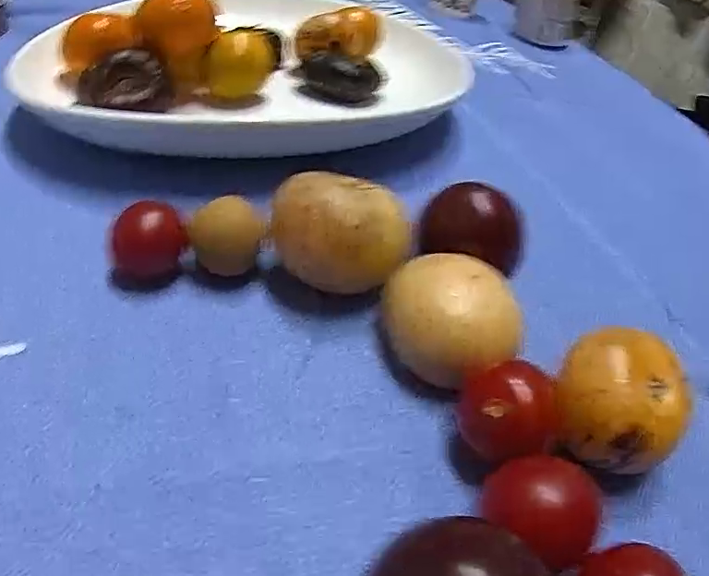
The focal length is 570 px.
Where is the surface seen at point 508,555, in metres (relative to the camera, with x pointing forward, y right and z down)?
(0.096, 0.030, 0.050)

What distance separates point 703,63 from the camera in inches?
55.00

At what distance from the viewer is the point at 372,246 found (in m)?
0.174

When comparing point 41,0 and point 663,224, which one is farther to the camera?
point 41,0

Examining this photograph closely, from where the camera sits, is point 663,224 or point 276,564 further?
point 663,224

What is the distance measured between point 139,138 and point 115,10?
0.209 meters

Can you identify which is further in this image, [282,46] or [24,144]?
[282,46]

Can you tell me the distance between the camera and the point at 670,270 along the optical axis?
0.843 ft

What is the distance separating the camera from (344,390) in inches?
6.42

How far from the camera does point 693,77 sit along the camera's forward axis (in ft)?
4.726

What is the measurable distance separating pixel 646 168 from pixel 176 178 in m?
0.304

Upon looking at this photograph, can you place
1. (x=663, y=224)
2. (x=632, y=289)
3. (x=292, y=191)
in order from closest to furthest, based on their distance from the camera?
(x=292, y=191), (x=632, y=289), (x=663, y=224)

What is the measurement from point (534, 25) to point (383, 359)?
0.536m

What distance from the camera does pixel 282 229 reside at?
0.577 ft

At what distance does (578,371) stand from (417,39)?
290 millimetres

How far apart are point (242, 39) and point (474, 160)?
5.36 inches

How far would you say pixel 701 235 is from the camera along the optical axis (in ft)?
0.981

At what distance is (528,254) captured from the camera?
0.779ft

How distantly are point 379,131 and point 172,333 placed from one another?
0.130m

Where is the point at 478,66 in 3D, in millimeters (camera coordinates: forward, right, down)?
(447, 100, -192)

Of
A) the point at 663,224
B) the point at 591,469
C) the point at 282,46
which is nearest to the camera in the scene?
the point at 591,469

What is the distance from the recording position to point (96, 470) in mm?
130

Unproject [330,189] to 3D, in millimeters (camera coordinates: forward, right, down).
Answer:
(175, -7, -31)
